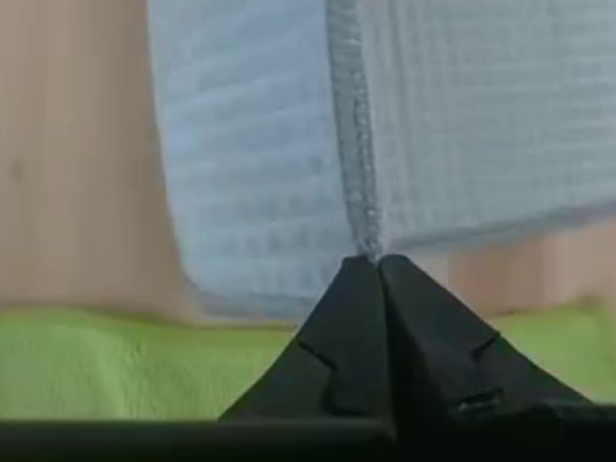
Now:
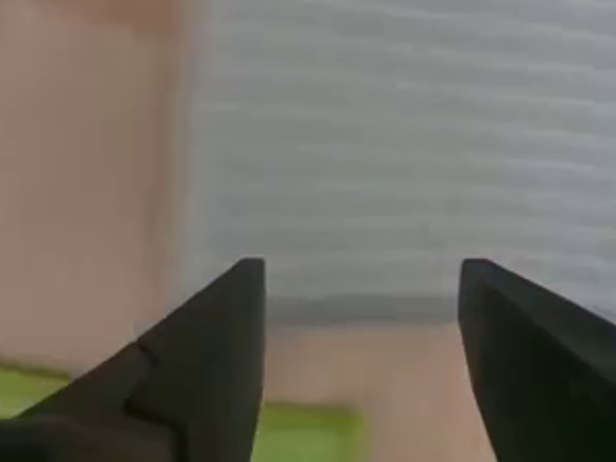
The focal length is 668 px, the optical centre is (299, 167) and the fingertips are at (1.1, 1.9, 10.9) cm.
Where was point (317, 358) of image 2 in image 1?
[567, 258]
